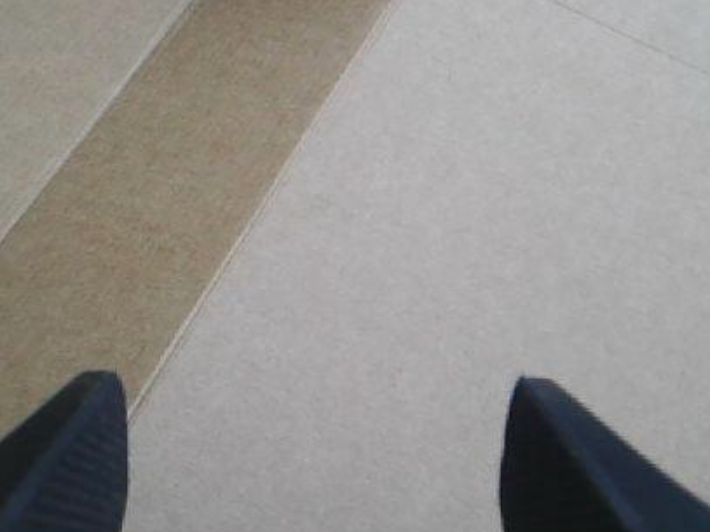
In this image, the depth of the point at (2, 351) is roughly 295 mm.
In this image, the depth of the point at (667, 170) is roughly 343 mm.
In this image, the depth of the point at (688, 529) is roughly 86 mm.
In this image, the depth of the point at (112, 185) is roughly 330 mm.
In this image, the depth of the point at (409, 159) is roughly 340 mm.
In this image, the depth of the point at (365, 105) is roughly 353 mm.
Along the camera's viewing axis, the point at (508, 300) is 312 mm out.
